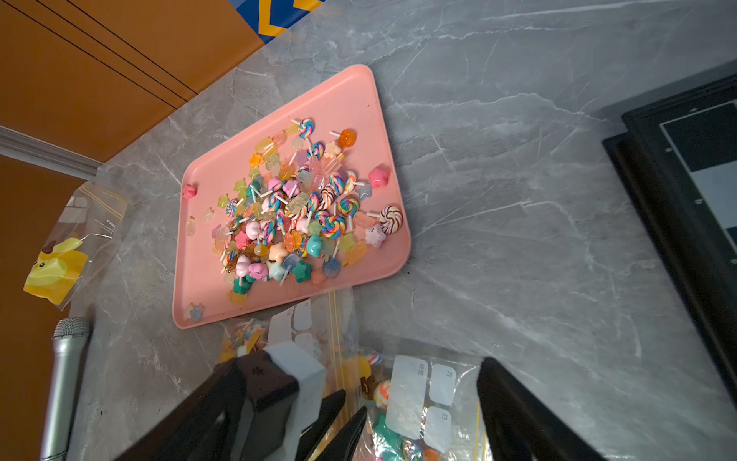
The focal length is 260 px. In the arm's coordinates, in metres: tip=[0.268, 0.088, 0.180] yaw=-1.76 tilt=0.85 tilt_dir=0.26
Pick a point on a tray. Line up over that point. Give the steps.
Tray: pixel (341, 103)
Spot straight below the gripper: (441, 333)
Offset right in the picture ≈ -0.113 m
Offset up in the picture ≈ 0.274 m
Picture right, in the arm's axes = (cos(yaw), sin(yaw)) = (cos(-1.76), sin(-1.76)) = (-0.188, -0.982)
Picture up, in the arm's axes = (-sin(yaw), cos(yaw)) = (0.982, -0.188)
Move = offset right × picture right + offset up × picture up = -0.113 × (-0.188, -0.982) + 0.274 × (0.982, -0.188) = (0.290, 0.059) m
Goal = tip + move = (0.268, 0.088) + (0.290, 0.059) = (0.558, 0.147) m
Distance to move = √(0.290² + 0.059²) = 0.296 m
Lined up to begin with (within 0.02 m)? 0.296 ≥ 0.02, so no
